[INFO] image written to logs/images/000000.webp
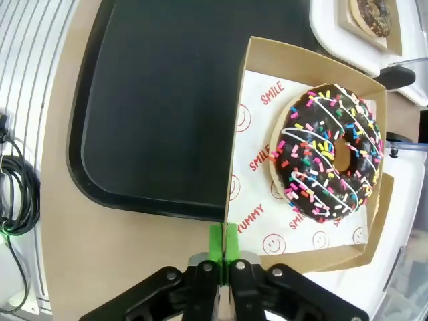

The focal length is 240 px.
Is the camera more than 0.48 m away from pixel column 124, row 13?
No
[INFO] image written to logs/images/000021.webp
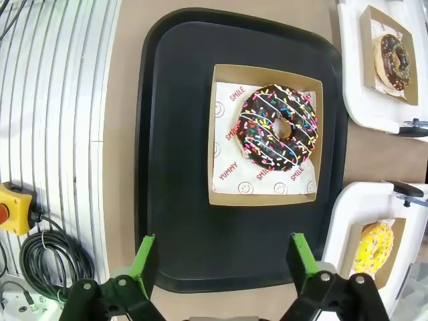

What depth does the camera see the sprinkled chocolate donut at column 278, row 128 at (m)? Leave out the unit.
0.253
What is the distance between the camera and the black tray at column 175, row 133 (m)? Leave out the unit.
0.265
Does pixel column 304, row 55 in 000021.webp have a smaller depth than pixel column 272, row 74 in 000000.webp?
No
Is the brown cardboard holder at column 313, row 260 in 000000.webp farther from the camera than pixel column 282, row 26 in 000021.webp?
No
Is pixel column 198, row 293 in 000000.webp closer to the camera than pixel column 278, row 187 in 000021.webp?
Yes
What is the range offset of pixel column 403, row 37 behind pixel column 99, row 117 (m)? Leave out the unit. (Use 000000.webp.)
0.070
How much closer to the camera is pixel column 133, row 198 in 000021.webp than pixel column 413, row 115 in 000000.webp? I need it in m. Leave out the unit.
0.075
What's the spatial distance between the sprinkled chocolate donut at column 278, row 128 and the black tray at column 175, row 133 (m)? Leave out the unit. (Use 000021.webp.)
0.115
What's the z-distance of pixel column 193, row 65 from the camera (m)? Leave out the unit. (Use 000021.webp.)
0.259
